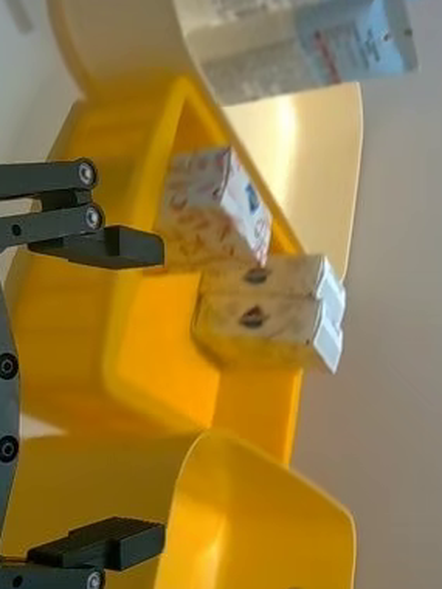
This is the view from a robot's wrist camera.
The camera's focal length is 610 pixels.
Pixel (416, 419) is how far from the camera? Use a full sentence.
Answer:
The image puts pixel (416, 419) at a depth of 491 mm.
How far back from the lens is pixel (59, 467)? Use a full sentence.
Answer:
The distance between the lens and pixel (59, 467) is 260 mm.
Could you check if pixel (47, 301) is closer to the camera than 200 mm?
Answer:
no
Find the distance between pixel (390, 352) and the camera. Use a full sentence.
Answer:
Pixel (390, 352) lies at roughly 529 mm from the camera.
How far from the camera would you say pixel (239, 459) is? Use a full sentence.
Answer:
Seen from the camera, pixel (239, 459) lies at a depth of 317 mm.
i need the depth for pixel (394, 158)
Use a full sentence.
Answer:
In camera coordinates, pixel (394, 158) has a depth of 627 mm.
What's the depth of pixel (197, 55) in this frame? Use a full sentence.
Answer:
In this image, the depth of pixel (197, 55) is roughly 409 mm.
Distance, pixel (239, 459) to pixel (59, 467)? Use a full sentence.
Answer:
The estimated distance from pixel (59, 467) to pixel (239, 459) is 98 mm.
